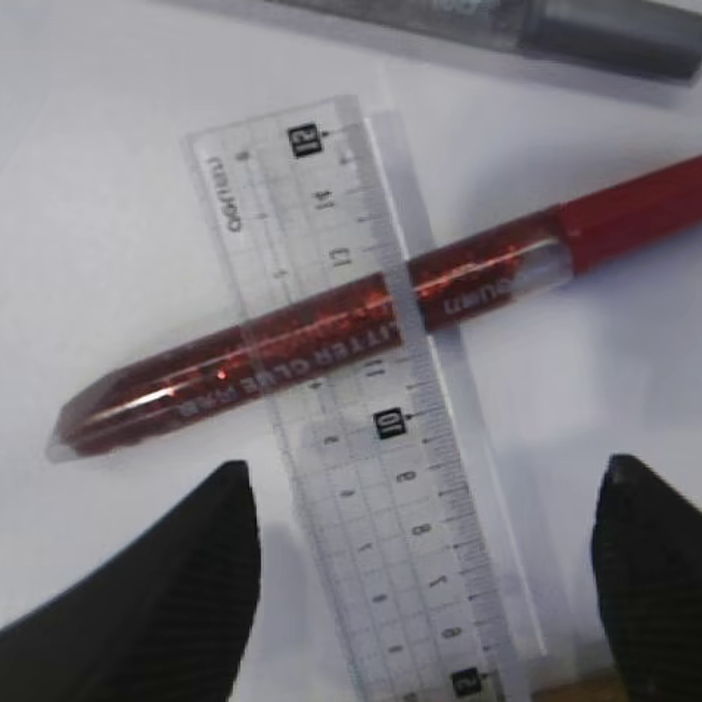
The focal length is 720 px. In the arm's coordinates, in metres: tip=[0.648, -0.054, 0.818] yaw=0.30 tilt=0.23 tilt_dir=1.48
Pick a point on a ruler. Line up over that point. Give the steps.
Ruler: at (385, 426)
Going straight down, the gripper lands at: (419, 455)
Offset right in the picture ≈ -0.006 m
Offset up in the picture ≈ 0.005 m
Picture right, in the arm's axes = (cos(yaw), sin(yaw)) = (cos(0.30), sin(0.30)) = (0.955, 0.296)
Picture up, in the arm's axes = (-sin(yaw), cos(yaw)) = (-0.296, 0.955)
Move = offset right · picture right + offset up · picture up = -0.006 · (0.955, 0.296) + 0.005 · (-0.296, 0.955) = (-0.007, 0.003) m
New position = tip + move = (0.648, -0.054) + (-0.007, 0.003) = (0.641, -0.051) m
Length of the move = √((-0.007)² + 0.003²) = 0.008 m
Lined up before the move (within 0.02 m)? 0.008 < 0.02, so yes
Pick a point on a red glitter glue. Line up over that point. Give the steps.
Red glitter glue: at (472, 275)
Going straight down, the gripper lands at: (419, 455)
Offset right in the picture ≈ 0.010 m
Offset up in the picture ≈ 0.032 m
Picture right, in the arm's axes = (cos(yaw), sin(yaw)) = (cos(0.30), sin(0.30)) = (0.955, 0.296)
Picture up, in the arm's axes = (-sin(yaw), cos(yaw)) = (-0.296, 0.955)
Move = offset right · picture right + offset up · picture up = 0.010 · (0.955, 0.296) + 0.032 · (-0.296, 0.955) = (0.000, 0.034) m
New position = tip + move = (0.648, -0.054) + (0.000, 0.034) = (0.648, -0.020) m
Length of the move = √(0.000² + 0.034²) = 0.034 m
Lined up before the move (within 0.02 m)? 0.034 ≥ 0.02, so no
